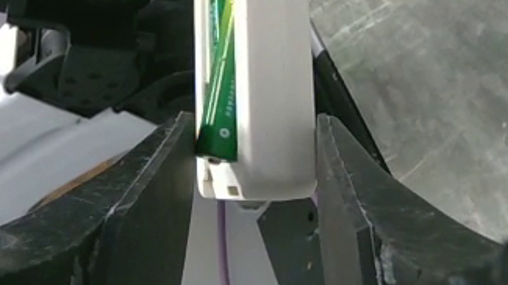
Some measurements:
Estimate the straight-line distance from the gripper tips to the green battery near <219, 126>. 11 millimetres
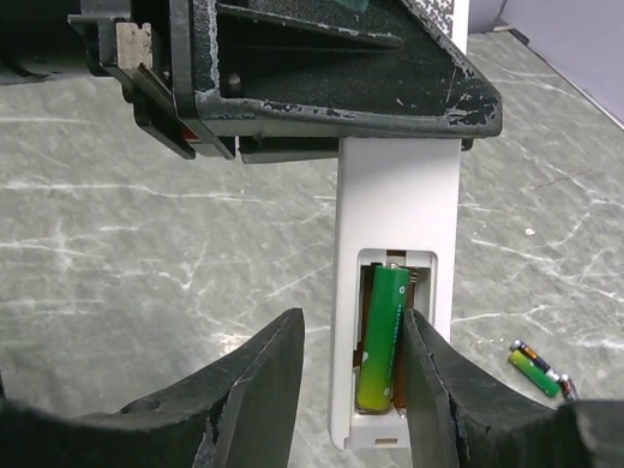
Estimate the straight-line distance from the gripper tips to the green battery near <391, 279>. 21 millimetres
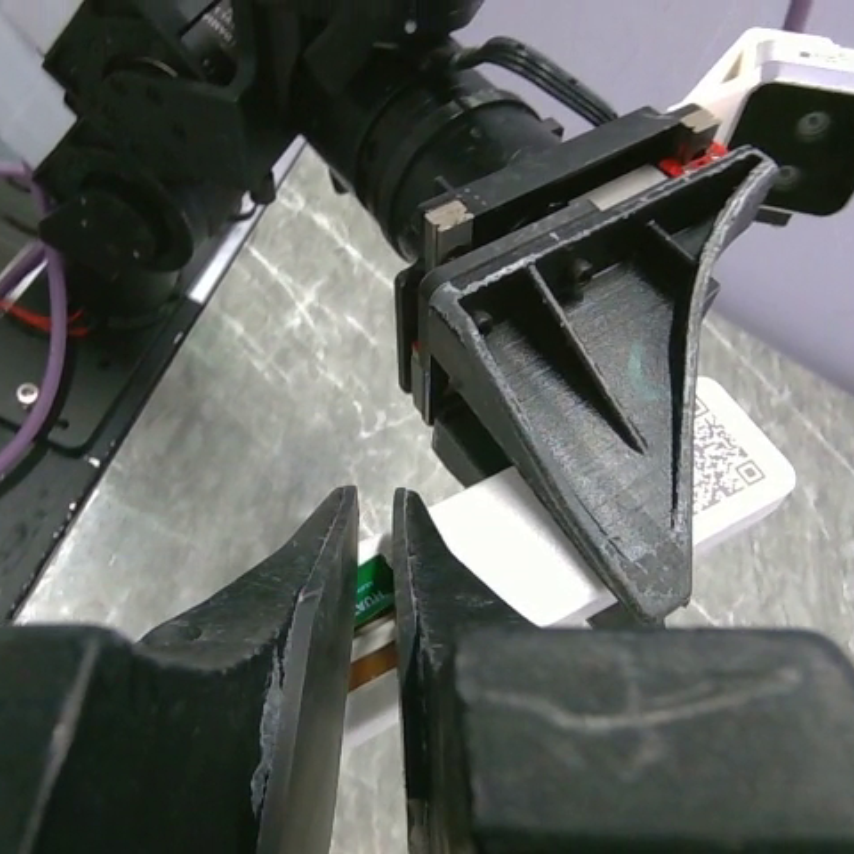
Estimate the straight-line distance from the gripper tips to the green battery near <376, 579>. 14 millimetres
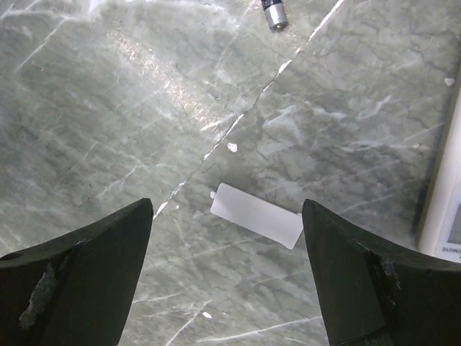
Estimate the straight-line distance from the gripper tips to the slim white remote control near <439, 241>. 115 millimetres
